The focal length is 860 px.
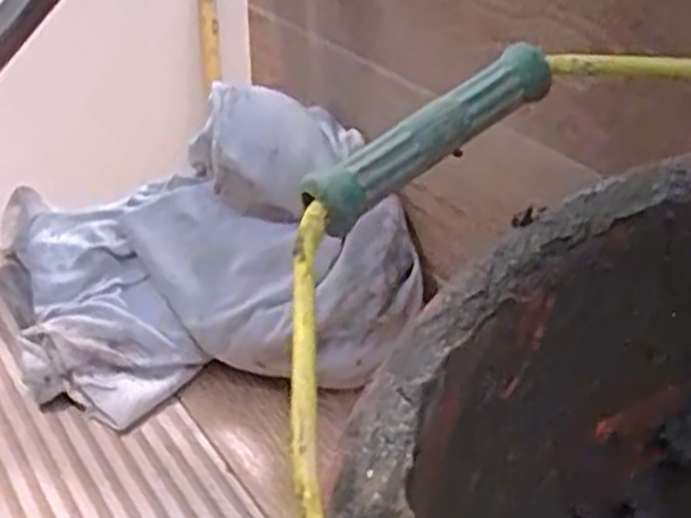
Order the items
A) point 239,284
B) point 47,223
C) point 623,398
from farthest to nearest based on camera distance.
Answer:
point 47,223
point 239,284
point 623,398

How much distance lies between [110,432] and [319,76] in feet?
0.79

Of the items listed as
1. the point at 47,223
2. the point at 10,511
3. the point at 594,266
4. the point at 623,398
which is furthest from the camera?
the point at 47,223

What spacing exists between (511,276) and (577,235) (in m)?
0.02

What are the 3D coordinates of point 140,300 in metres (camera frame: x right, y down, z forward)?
(-0.107, 0.022, 0.447)

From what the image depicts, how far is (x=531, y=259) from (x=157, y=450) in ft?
0.81

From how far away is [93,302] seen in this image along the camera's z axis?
0.44 meters

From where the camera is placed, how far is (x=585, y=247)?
21.3cm

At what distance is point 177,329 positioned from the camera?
43.9 cm

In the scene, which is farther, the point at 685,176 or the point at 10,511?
the point at 10,511

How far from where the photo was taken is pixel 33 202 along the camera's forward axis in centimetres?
50.6

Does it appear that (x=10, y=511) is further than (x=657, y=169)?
Yes

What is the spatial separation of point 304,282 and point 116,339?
0.27 meters

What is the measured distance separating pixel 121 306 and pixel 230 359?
64 mm

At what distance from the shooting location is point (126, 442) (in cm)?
40.2

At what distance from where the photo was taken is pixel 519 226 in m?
0.22

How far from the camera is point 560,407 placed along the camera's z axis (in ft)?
0.77

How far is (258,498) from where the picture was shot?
0.38m

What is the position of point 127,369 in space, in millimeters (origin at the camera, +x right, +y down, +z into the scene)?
(-107, 54, 423)

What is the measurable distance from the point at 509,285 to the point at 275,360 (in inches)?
9.37

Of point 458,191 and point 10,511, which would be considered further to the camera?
point 458,191

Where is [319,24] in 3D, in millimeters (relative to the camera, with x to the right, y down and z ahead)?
(-15, -136, 497)

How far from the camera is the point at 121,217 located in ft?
1.57
